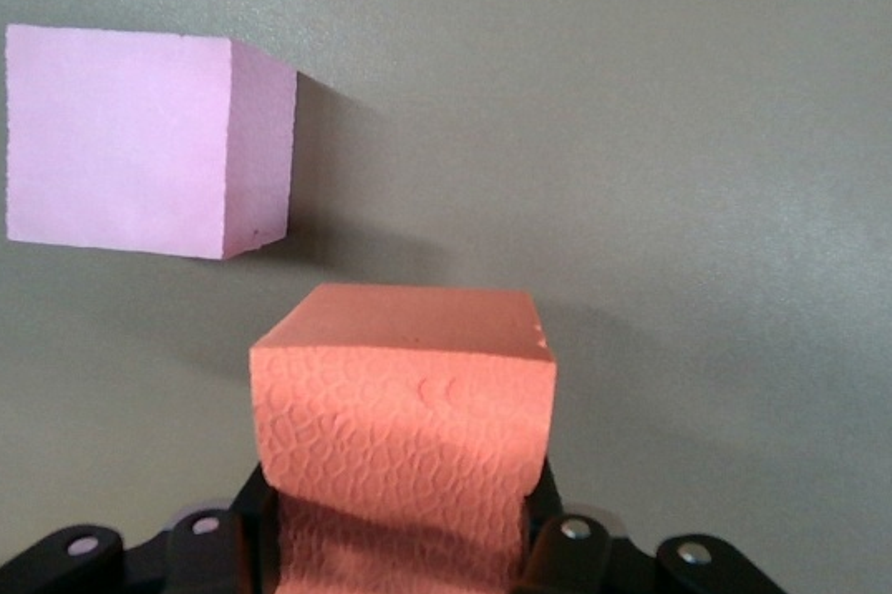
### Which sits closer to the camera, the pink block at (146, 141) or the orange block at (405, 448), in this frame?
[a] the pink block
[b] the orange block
b

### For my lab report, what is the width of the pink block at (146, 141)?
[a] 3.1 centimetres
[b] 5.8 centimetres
b

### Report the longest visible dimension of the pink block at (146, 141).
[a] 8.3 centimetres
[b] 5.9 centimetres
a

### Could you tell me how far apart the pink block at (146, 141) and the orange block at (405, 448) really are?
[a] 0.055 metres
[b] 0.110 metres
b

